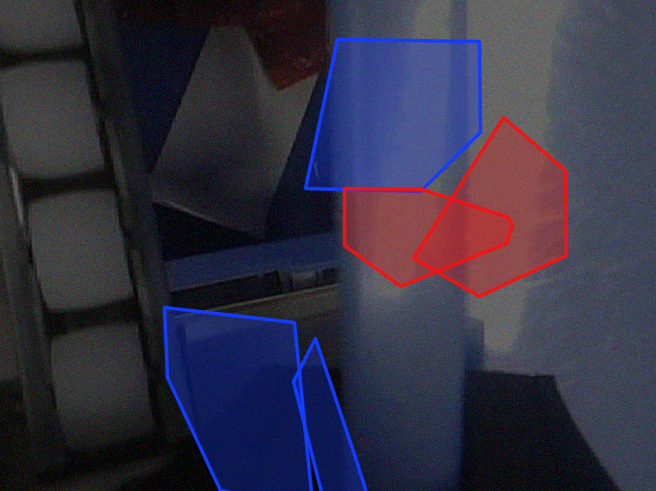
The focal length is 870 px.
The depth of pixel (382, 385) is 9.2 cm.
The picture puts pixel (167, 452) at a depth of 22.3 cm.
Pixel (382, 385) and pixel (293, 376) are 2.0 cm apart.
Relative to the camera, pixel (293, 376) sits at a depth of 11.0 cm.
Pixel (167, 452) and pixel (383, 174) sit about 15.5 cm from each other.
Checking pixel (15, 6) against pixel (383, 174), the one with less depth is pixel (383, 174).
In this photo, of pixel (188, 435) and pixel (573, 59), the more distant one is pixel (188, 435).
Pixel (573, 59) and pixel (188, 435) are 13.2 cm apart.
